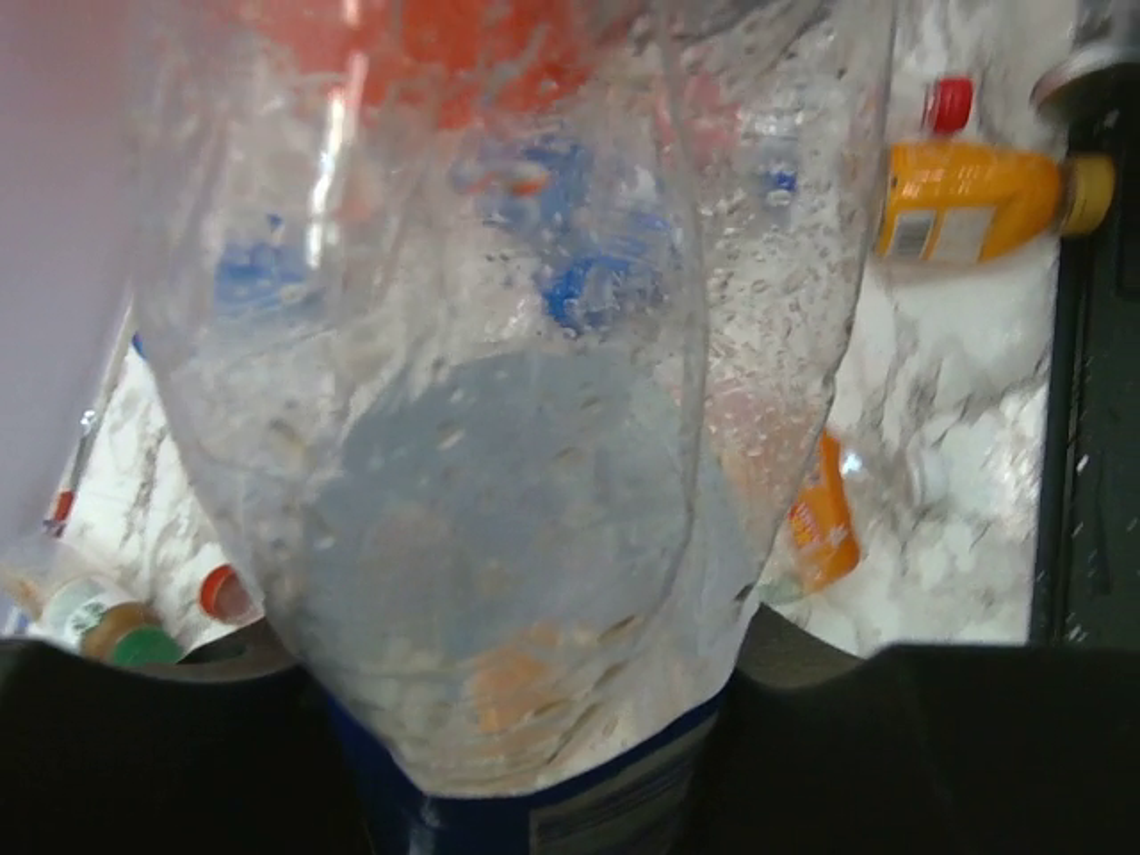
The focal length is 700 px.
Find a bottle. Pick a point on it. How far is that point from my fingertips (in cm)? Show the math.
Where the fingertips would meet: pixel (544, 524), depth ≈ 14.9 cm
Bottle: pixel (964, 203), depth ≈ 36.8 cm
Ahead = object depth − fingertip depth = 36.8 − 14.9 = 21.9 cm
Right of the fingertips ≈ 21.3 cm
Down from the fingertips ≈ -14.2 cm
Total distance = √(ahead² + right² + down²) = √(21.9² + 21.3² + (-14.2)²) = 33.7 cm
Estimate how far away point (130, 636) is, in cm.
48.3
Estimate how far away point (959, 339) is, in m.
0.402
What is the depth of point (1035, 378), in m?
0.385
